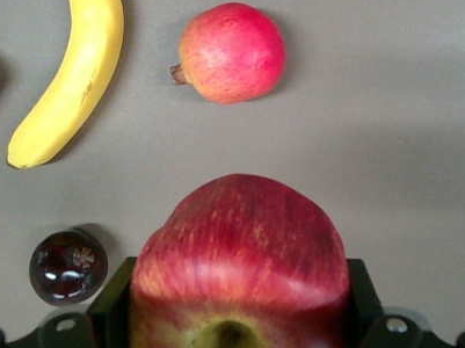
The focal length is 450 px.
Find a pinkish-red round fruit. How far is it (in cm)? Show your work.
Location: (233, 50)
Edge pixels: (183, 34), (280, 73)
Span in the image = √((280 − 183)² + (73 − 34)²) = 105 px
Physical span ≈ 7.5 cm
Distance = focal length × physical span ÷ span in the image = 450 × 7.5 ÷ 105 = 32.1 cm
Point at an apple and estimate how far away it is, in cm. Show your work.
Location: (240, 282)
Edge pixels: (131, 284), (348, 284)
Span in the image = 348 − 131 = 217 px
Physical span ≈ 6.1 cm
Distance = focal length × physical span ÷ span in the image = 450 × 6.1 ÷ 217 = 12.6 cm
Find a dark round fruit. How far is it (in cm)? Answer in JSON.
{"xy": [67, 268], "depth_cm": 35.8}
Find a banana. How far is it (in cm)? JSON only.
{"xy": [78, 85], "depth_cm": 34.9}
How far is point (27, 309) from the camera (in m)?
0.417
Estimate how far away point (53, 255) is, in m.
0.360
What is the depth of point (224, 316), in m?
0.117
